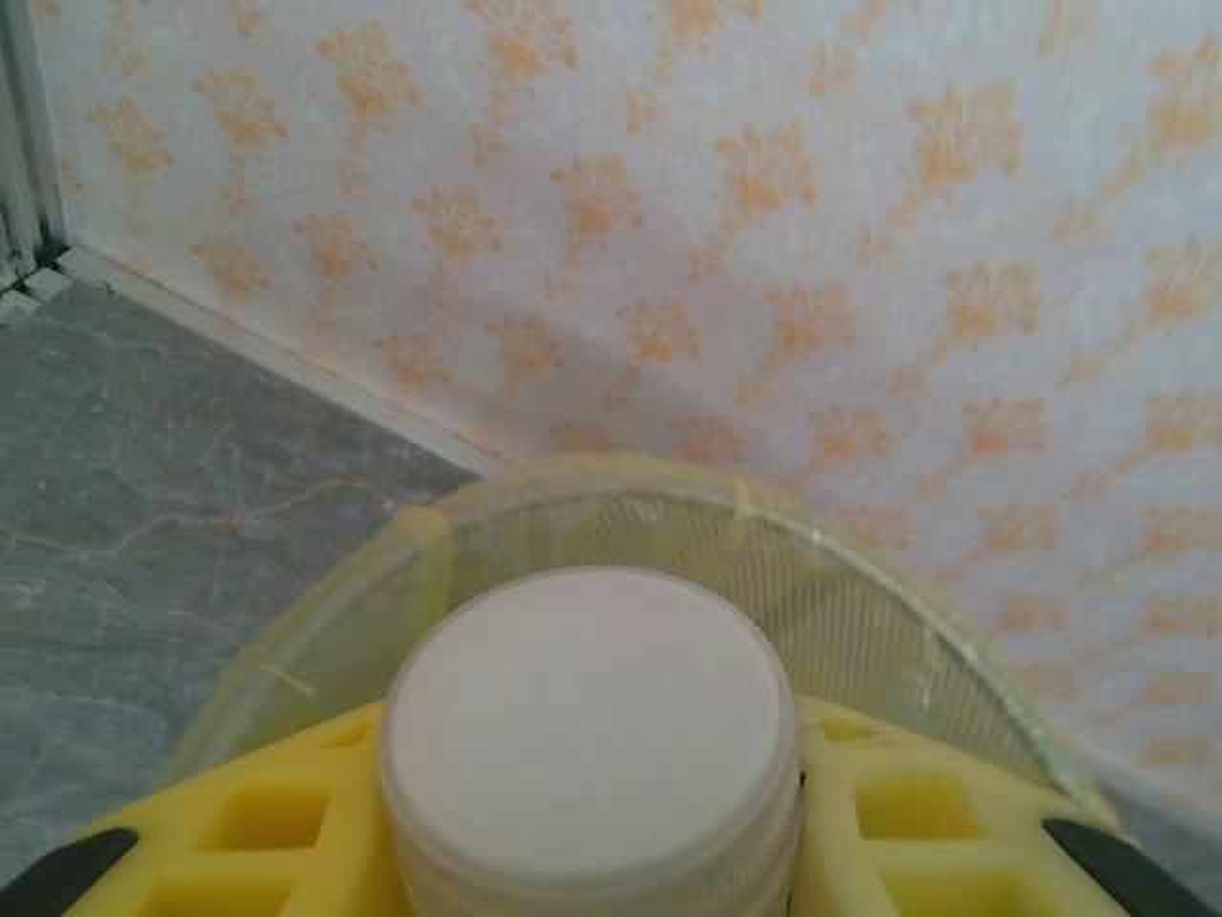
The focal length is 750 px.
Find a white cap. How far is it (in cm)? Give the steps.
Location: (592, 726)
Endpoints: (380, 742), (797, 742)
Apparent size = 797 - 380 = 417 px
True size ~ 3.7 cm
Depth = focal length * true size / apparent size = 750 * 3.7 / 417 = 6.7 cm
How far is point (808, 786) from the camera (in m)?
0.069
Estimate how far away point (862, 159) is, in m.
0.374
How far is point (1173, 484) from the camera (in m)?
0.457
